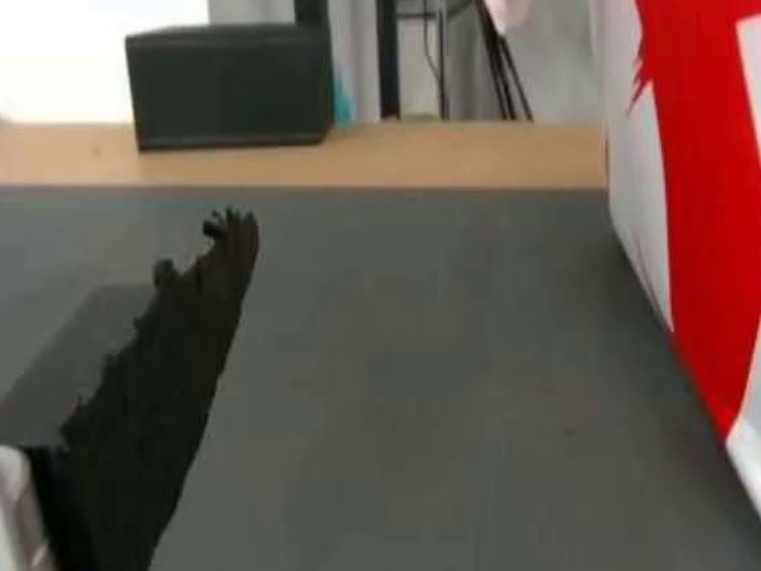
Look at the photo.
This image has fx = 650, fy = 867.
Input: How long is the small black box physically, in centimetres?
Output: 21.6 cm
